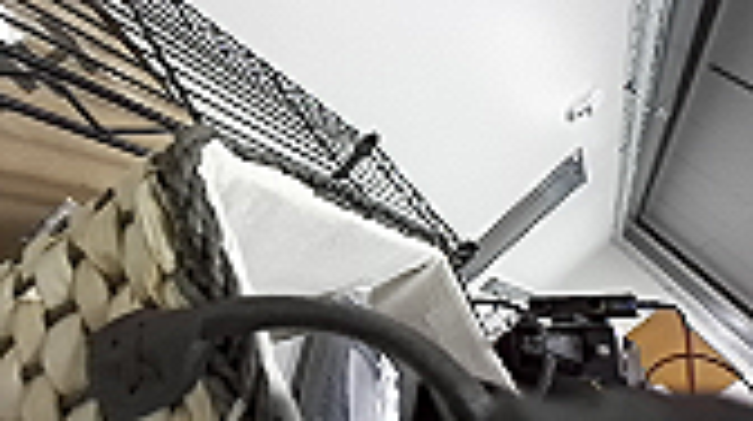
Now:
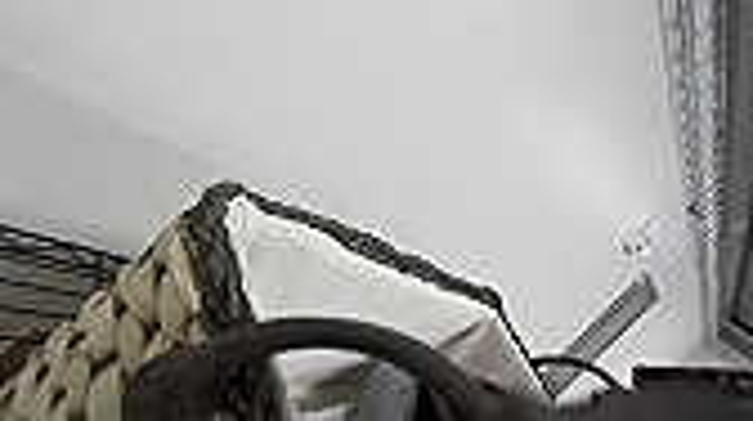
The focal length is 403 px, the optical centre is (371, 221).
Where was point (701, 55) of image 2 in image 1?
out of view
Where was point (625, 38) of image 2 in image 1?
out of view
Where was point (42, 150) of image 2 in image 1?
out of view
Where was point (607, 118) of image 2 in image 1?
out of view
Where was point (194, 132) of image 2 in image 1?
out of view
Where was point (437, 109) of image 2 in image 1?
out of view
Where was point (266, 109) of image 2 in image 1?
out of view
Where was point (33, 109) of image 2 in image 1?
out of view
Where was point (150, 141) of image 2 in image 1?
out of view
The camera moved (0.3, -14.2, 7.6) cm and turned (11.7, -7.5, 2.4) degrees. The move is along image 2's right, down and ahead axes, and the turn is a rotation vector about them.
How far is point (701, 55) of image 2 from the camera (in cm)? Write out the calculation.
Same point in image 1: out of view, so can't triangulate
Estimated depth ≈ 76.3 cm
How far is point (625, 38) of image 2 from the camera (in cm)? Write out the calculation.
Same point in image 1: out of view, so can't triangulate
Estimated depth ≈ 68.7 cm
